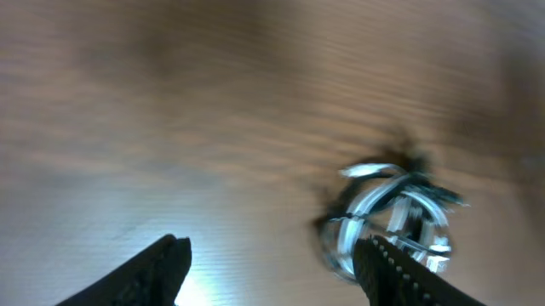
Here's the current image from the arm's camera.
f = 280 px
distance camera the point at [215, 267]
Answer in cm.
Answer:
20.8 centimetres
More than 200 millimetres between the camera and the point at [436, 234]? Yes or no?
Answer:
yes
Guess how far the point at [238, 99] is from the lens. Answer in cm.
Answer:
20.2 centimetres
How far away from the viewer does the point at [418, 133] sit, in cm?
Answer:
27.1 centimetres
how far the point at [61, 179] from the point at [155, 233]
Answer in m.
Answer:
0.066 metres
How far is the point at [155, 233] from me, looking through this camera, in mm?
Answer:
189 millimetres
